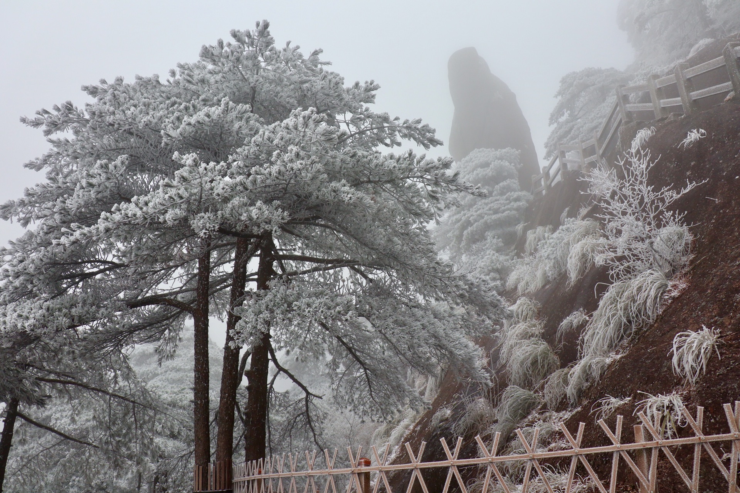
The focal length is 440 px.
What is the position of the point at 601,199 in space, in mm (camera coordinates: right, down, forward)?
(4679, -945, 8859)

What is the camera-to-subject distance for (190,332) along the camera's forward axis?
20.4m

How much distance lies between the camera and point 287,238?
7012 mm

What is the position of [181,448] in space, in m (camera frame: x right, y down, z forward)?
(-3.90, 4.19, 9.07)

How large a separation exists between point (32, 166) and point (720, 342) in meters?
8.27

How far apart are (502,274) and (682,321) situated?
8.64 metres

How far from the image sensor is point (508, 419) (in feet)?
19.3

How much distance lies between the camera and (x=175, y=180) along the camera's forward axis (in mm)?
4047

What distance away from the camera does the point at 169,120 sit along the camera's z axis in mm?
4953

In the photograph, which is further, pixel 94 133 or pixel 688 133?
pixel 688 133

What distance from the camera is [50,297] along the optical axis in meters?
5.11

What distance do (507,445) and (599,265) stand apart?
3.19 meters

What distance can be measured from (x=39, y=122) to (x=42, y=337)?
2.83 m

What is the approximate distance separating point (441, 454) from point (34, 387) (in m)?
6.66

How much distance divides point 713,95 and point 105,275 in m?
10.3

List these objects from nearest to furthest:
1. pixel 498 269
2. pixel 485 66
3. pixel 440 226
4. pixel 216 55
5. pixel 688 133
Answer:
1. pixel 216 55
2. pixel 688 133
3. pixel 498 269
4. pixel 440 226
5. pixel 485 66

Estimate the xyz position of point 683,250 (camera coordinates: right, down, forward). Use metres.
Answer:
(3.88, 0.05, 5.43)

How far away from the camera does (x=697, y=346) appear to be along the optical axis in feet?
12.5

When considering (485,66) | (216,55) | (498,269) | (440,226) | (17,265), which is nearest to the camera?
(17,265)

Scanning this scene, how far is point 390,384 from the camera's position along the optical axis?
633 centimetres

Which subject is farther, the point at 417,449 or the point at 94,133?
the point at 417,449

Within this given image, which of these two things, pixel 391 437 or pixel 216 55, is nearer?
pixel 216 55

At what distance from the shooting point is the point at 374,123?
6.49m
